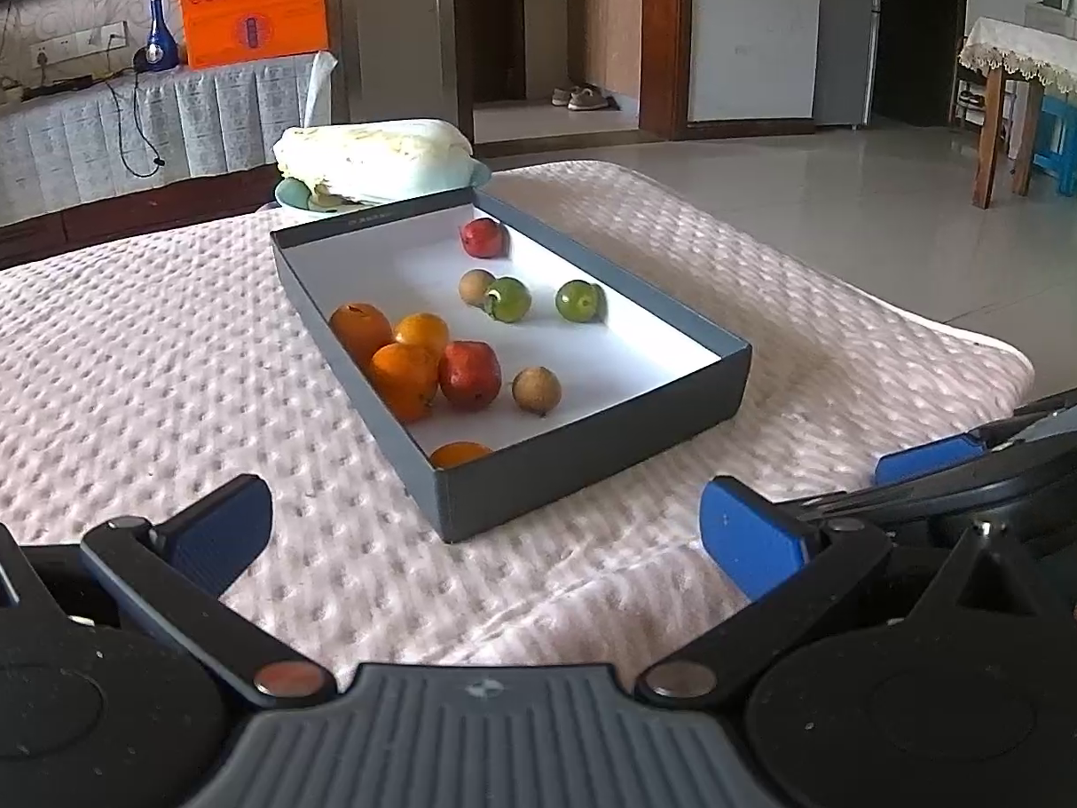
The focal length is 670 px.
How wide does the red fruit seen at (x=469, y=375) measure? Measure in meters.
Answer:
0.032
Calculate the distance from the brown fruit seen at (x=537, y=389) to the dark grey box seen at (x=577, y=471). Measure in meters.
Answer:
0.060
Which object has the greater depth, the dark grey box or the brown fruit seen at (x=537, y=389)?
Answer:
brown fruit
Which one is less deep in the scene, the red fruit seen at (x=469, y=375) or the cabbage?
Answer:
red fruit
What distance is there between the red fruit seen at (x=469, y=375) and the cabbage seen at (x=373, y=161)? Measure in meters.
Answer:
0.315
